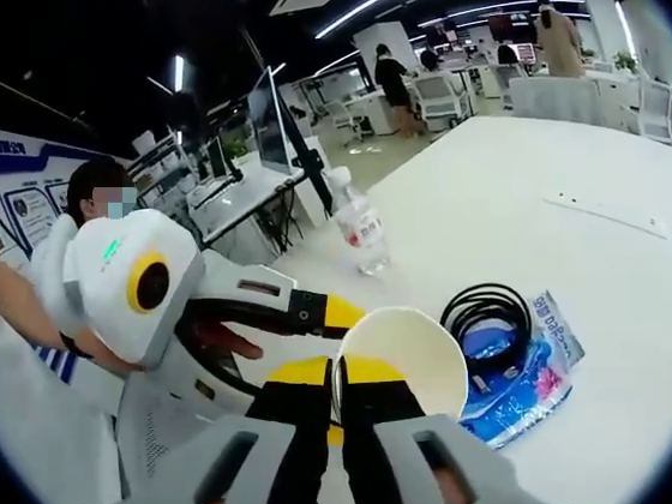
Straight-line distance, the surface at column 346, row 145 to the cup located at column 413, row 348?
Approx. 4.76 metres
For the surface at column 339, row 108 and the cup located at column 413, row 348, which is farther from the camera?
The surface at column 339, row 108
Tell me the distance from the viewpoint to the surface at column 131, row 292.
Approx. 0.07 metres
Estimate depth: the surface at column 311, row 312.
Approx. 0.14 metres
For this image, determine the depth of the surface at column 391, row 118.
Approx. 3.71 metres
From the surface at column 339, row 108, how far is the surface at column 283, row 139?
Approx. 4.55 metres
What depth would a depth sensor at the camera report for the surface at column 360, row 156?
Approx. 3.58 metres
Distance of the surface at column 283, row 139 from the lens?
Approx. 0.48 metres
